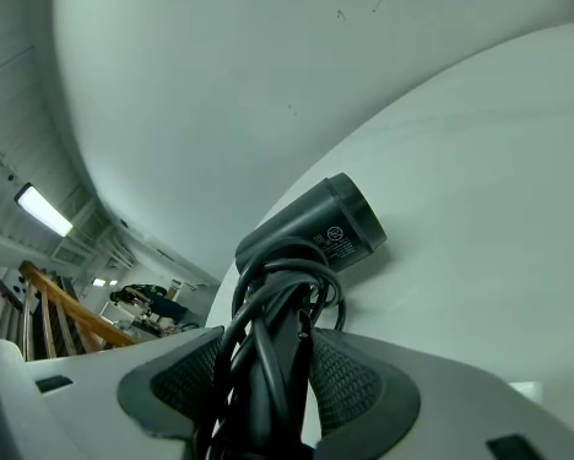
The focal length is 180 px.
Prompt: Which one is farther, camera-wise: the dryer at [324, 231] or the spot at pixel [285, 149]?
Response: spot at pixel [285, 149]

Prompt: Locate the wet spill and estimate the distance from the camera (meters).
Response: Wet spill not found

Prompt: Range to the spot at pixel [399, 198] (meters)? Number only.
Response: 0.209

